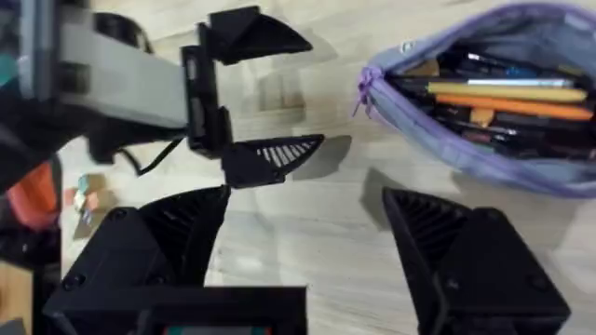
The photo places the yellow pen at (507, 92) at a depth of 28 cm.
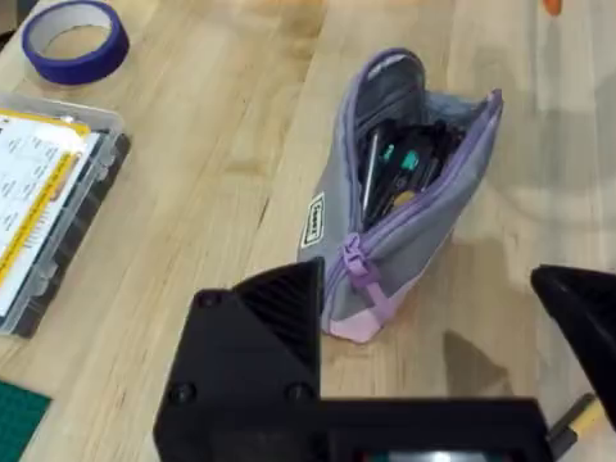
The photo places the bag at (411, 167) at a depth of 39 cm.
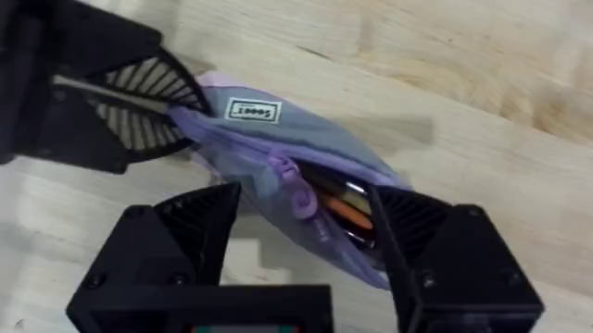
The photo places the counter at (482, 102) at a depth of 32 cm.
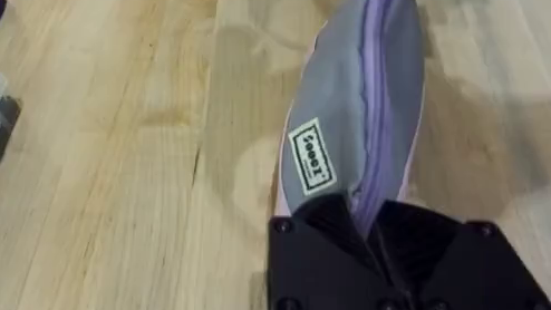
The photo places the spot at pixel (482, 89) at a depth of 33 cm.
